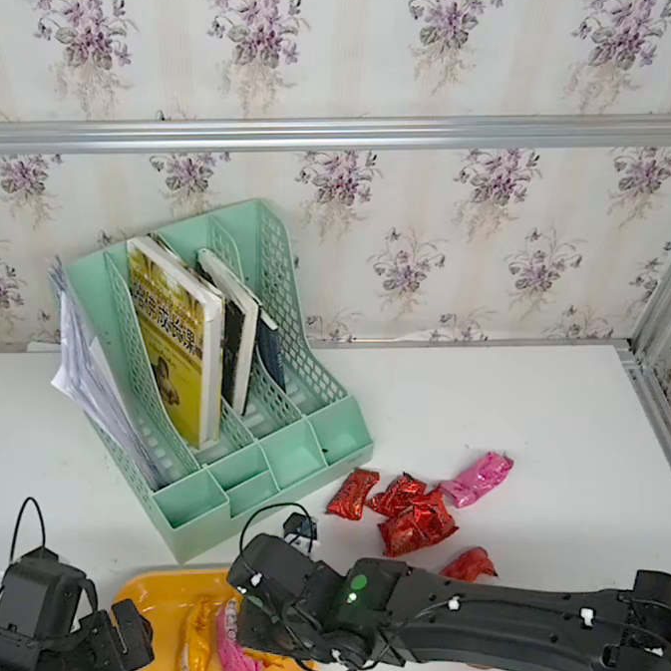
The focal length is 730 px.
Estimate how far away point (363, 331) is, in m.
1.272
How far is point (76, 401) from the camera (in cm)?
79.8
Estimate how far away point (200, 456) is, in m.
1.085
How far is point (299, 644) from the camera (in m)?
0.684
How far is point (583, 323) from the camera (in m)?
1.276
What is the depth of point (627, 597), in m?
0.488
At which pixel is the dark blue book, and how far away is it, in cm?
(271, 355), 105.8 cm
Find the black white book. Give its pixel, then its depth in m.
(239, 308), 0.982 m
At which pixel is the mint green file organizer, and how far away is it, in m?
(204, 333), 0.931 m
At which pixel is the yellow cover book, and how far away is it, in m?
(182, 316), 0.946 m
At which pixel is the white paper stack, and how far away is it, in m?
(80, 373), 0.796 m
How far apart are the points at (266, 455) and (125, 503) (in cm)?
22.0
